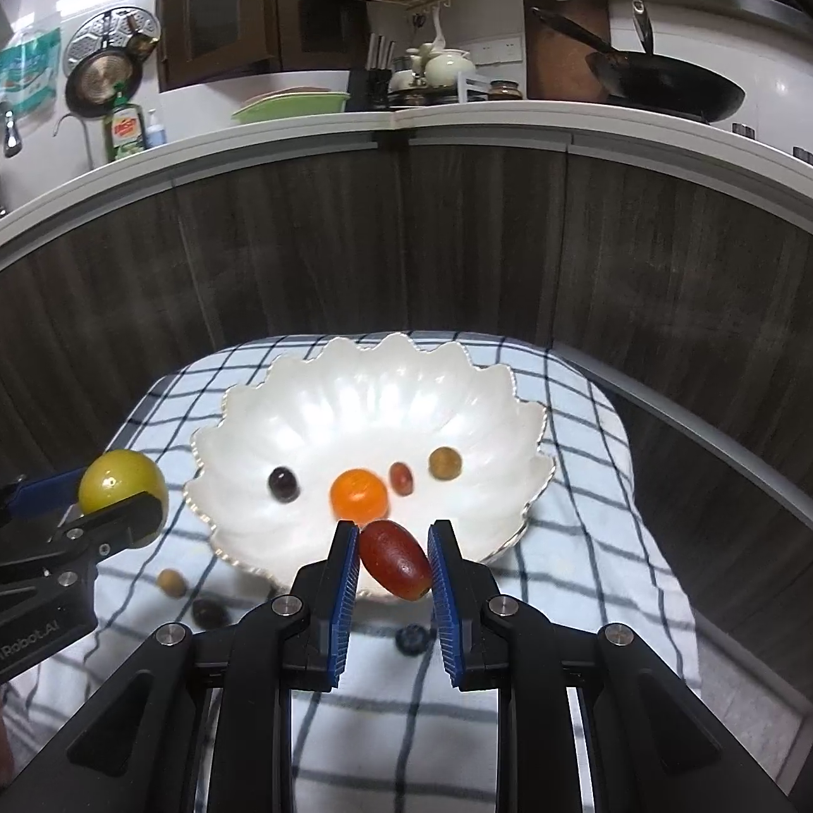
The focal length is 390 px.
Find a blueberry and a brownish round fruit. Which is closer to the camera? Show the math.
Blueberry: pixel (413, 640), depth ≈ 21.7 cm
Brownish round fruit: pixel (392, 554), depth ≈ 11.0 cm
Comparison: 11.0 < 21.7
Answer: brownish round fruit
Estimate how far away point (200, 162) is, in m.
0.45
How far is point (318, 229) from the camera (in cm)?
65.3
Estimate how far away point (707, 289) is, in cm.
34.3
